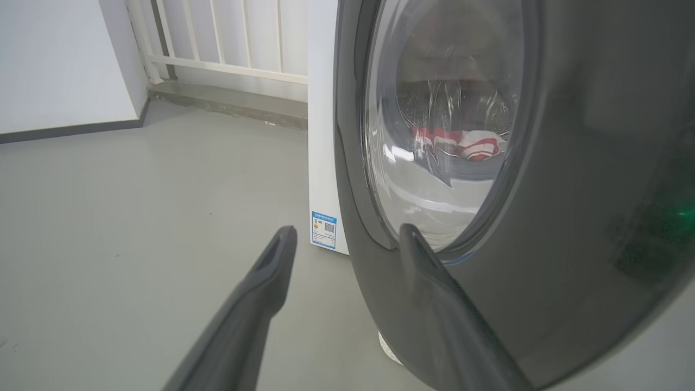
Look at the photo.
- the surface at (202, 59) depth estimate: 138 cm
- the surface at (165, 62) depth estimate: 141 cm
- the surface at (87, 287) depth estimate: 59 cm
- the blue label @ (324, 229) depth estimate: 67 cm
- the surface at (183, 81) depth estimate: 156 cm
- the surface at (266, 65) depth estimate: 131 cm
